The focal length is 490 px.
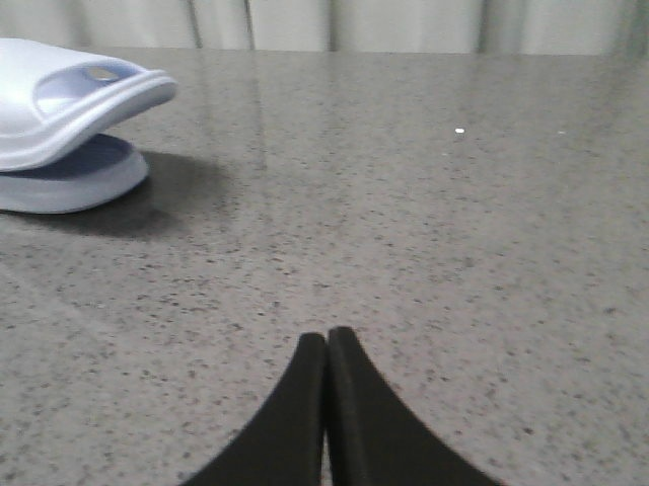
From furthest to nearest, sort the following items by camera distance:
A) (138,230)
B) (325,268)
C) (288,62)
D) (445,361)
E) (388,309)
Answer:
(288,62) > (138,230) > (325,268) > (388,309) > (445,361)

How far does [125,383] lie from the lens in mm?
204

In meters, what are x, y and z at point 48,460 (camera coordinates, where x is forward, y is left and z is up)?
(0.177, 0.099, -0.081)

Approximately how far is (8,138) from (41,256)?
0.07 metres

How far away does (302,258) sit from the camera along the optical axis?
265 mm

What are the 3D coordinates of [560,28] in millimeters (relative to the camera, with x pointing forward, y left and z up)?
(510, -236, 208)

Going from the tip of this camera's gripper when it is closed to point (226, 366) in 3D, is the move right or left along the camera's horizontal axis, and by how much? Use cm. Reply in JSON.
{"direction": "left", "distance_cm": 4.3}

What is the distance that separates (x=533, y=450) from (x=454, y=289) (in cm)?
8.3

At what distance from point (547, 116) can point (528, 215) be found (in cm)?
14.8

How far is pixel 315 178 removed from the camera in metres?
0.34

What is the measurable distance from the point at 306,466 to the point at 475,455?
12.6cm

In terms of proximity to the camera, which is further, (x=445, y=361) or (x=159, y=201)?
(x=159, y=201)

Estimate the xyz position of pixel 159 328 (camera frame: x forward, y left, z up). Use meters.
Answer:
(0.228, 0.077, -0.044)

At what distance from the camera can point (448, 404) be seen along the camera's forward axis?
18.7 cm

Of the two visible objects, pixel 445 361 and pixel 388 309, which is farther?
pixel 388 309

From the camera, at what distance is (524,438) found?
0.17 metres

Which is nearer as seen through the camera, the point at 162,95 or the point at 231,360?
the point at 231,360

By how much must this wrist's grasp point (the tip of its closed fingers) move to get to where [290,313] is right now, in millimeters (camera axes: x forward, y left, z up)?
(114, 18, -6)

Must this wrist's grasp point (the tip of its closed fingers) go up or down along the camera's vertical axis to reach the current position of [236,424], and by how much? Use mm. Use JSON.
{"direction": "down", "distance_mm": 40}

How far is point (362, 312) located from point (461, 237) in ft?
0.26

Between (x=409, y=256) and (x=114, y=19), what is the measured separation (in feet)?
1.86

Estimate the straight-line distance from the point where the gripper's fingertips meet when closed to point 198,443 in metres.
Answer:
0.09

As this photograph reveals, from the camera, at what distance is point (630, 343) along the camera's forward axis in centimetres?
20.6

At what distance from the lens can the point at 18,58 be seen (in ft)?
0.87

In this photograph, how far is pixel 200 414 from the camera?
0.622ft

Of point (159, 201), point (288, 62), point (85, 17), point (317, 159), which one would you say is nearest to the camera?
point (159, 201)

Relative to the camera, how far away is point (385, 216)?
0.29 m
